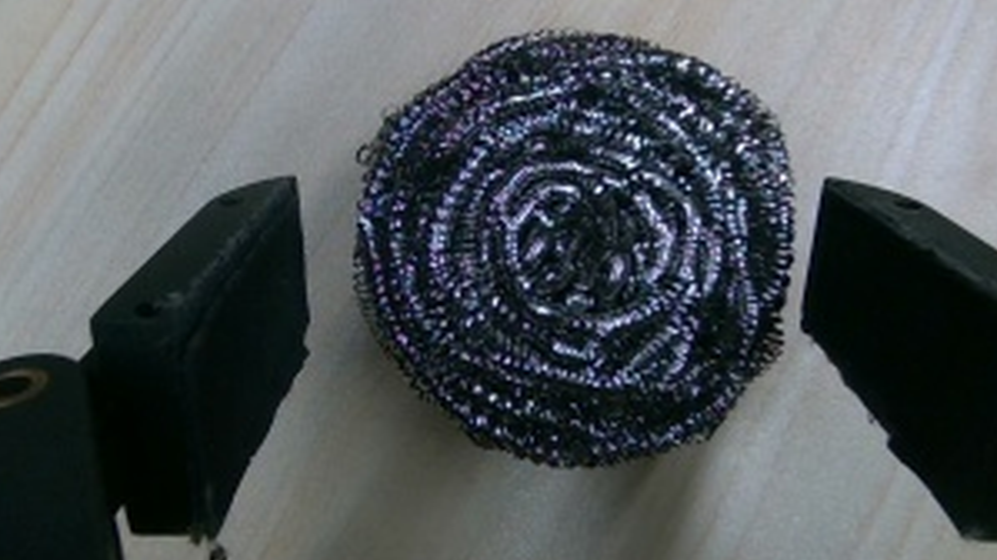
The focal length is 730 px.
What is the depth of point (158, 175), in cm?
12.8
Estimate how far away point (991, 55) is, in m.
0.13
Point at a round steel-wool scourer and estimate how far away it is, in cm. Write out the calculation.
Location: (575, 225)
Opposite edges: (358, 250), (791, 250)
Span in pixels = 791 - 358 = 433 px
True span ≈ 5.5 cm
Depth = focal length · true span / span in pixels = 730 · 5.5 / 433 = 9.3 cm
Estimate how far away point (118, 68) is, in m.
0.13
